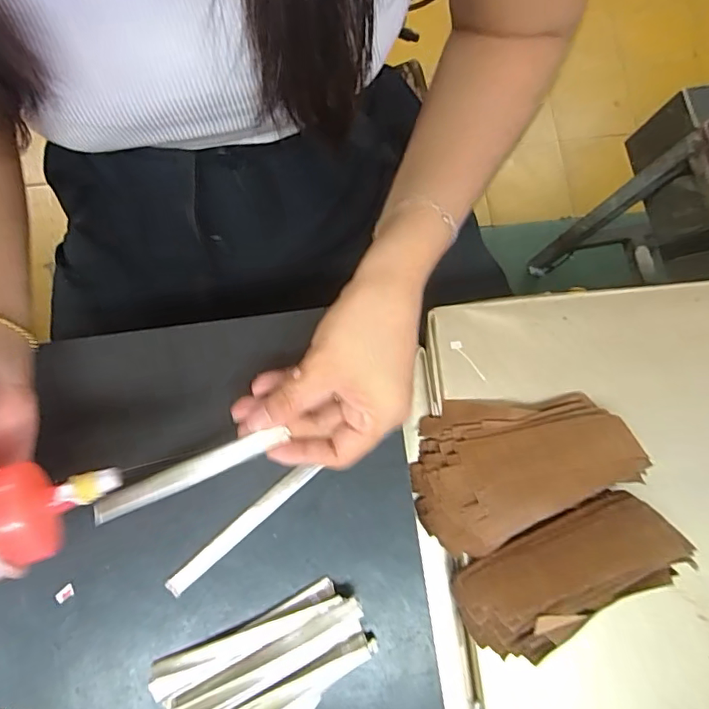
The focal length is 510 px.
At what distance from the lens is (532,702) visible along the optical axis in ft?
1.101

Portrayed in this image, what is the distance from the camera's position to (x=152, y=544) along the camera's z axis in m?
0.306

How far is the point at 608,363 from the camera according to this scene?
389 millimetres

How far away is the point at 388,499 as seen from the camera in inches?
12.93

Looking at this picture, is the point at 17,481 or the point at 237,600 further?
the point at 237,600

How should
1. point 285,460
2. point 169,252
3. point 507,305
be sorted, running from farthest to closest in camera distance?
1. point 169,252
2. point 507,305
3. point 285,460

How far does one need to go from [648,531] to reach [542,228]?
106.8cm

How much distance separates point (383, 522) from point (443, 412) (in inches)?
3.46

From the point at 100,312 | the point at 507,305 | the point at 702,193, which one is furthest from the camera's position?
the point at 702,193

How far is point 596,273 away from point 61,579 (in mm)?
1129

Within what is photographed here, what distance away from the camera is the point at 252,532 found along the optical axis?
32.2 cm

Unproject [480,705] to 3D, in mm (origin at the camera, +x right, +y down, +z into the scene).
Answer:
(81, 231, 336)

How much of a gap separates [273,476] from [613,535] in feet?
0.695

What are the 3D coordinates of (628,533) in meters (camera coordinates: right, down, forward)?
(0.164, 0.110, 0.320)

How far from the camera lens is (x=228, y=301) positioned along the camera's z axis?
17.02 inches

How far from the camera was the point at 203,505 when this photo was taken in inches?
12.32

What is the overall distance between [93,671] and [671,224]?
90.3 cm

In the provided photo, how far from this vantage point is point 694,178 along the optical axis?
732 mm

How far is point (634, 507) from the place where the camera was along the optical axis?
0.334 metres

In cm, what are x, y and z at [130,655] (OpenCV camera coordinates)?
(-13.8, 18.5, 29.7)

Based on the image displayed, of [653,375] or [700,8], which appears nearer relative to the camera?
[653,375]

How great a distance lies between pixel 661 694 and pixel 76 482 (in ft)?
1.256

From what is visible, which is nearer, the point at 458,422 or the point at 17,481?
the point at 17,481
